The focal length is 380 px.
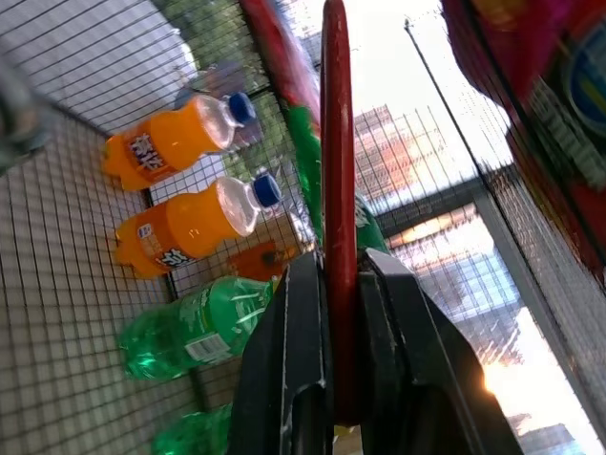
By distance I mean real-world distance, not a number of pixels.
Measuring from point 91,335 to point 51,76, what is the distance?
240 millimetres

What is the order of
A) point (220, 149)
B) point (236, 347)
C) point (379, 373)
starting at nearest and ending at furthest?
point (379, 373)
point (236, 347)
point (220, 149)

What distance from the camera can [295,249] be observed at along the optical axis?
469 mm

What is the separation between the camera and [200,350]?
29.3 centimetres

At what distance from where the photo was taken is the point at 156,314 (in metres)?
0.308

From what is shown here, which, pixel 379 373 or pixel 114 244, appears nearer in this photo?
pixel 379 373

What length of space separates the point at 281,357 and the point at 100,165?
373mm

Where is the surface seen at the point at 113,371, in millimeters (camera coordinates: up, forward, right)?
(-114, 294, -150)

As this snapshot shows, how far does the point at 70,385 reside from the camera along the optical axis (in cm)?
25.4

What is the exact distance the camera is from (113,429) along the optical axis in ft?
0.900

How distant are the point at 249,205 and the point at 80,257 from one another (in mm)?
146

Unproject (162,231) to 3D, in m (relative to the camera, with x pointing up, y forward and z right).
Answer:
(-0.004, 0.327, -0.122)

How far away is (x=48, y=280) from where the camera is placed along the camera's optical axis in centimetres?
26.8

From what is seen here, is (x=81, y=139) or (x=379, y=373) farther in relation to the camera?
(x=81, y=139)

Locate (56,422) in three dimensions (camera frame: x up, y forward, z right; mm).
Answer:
(-125, 236, -157)

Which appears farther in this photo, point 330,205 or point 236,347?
point 236,347

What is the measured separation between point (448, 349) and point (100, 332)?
306mm

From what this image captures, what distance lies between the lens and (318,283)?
0.251 feet

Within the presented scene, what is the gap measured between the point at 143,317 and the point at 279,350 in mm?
286

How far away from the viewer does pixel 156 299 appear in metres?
0.378

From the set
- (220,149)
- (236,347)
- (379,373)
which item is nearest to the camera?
(379,373)

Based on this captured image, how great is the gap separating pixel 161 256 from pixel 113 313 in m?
0.061

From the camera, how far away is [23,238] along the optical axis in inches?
10.28
